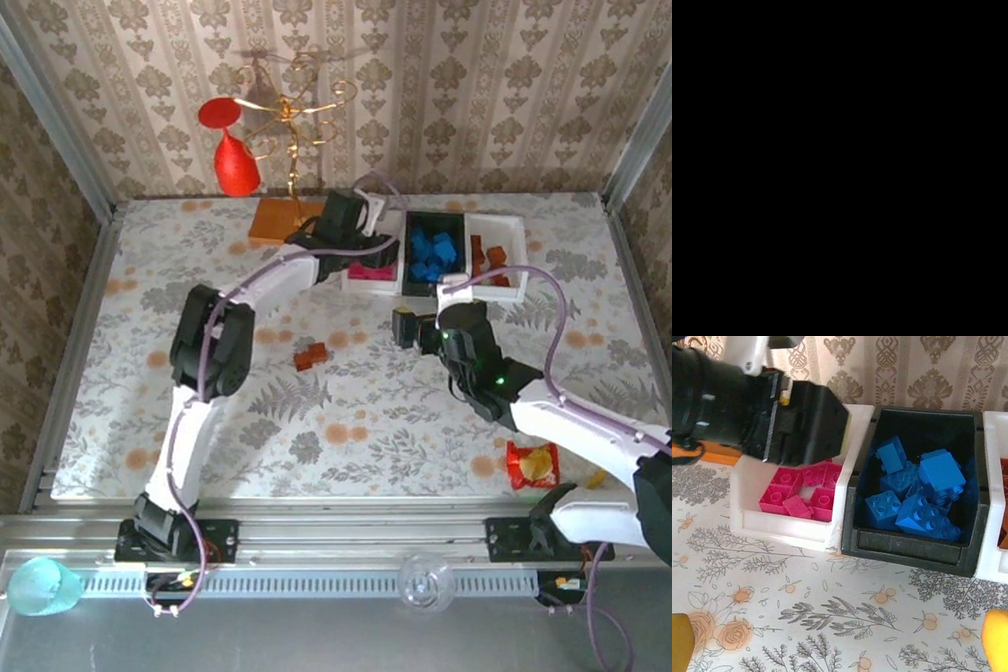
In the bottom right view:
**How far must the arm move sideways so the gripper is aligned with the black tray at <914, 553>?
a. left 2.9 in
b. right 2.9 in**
b. right 2.9 in

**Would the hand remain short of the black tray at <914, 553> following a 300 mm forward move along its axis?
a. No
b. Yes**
a. No

